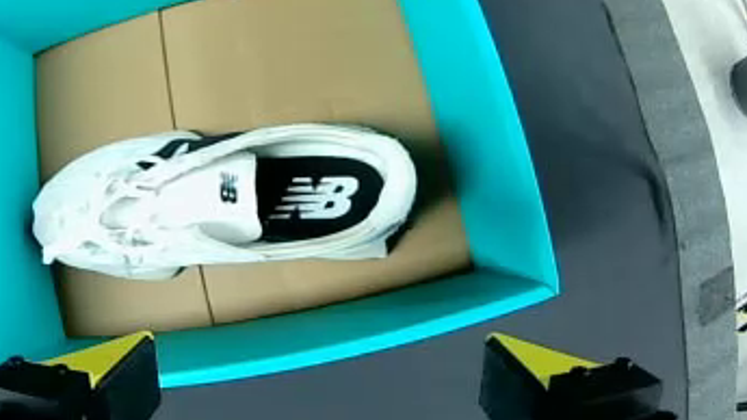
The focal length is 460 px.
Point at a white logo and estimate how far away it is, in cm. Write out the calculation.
Pixel: (323, 200)
Edges: (282, 198), (351, 198)
Apparent size = 351 − 282 = 69 px
True size ≈ 4.7 cm
Distance from the camera = focal length × true size ÷ apparent size = 460 × 4.7 ÷ 69 = 31.3 cm
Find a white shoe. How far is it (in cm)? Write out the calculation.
Pixel: (146, 206)
Edges: (217, 136), (230, 264)
Apparent size = √((230 − 217)² + (264 − 136)²) = 129 px
True size ≈ 7.6 cm
Distance from the camera = focal length × true size ÷ apparent size = 460 × 7.6 ÷ 129 = 27.1 cm
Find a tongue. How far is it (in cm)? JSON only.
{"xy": [213, 200], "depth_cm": 26.3}
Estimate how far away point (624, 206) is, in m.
0.348
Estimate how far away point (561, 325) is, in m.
0.338
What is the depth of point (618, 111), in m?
0.360
